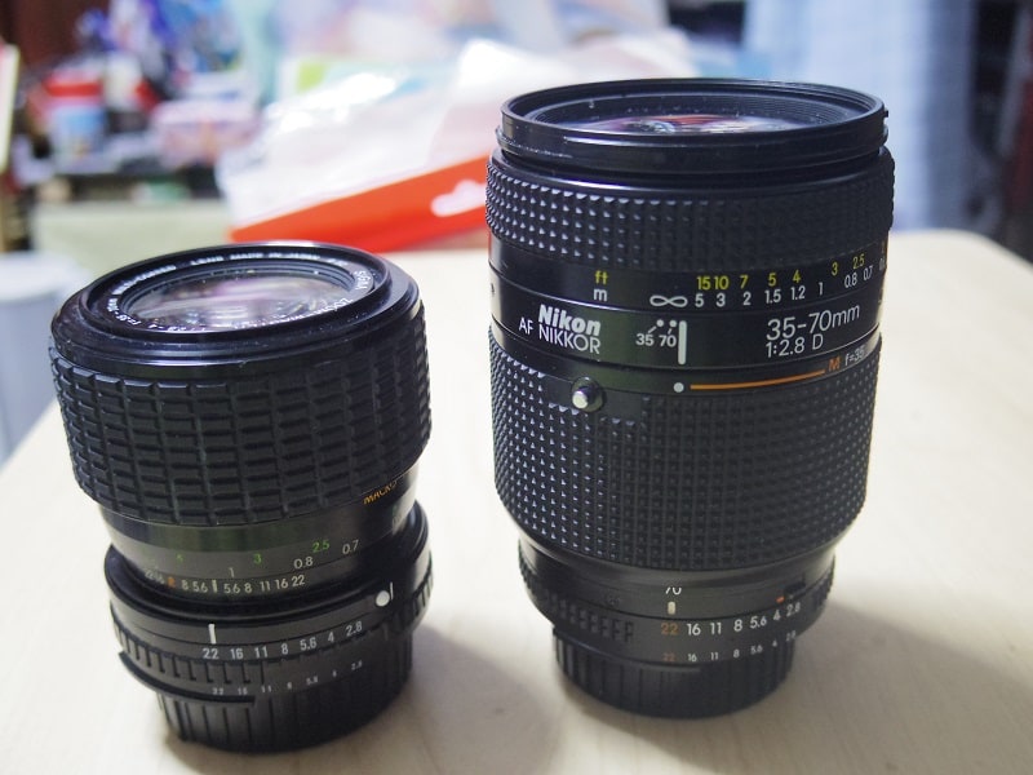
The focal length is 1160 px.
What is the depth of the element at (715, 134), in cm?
20.7
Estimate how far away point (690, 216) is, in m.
0.204
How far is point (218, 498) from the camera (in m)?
0.193
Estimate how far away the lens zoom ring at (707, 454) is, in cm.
22.7
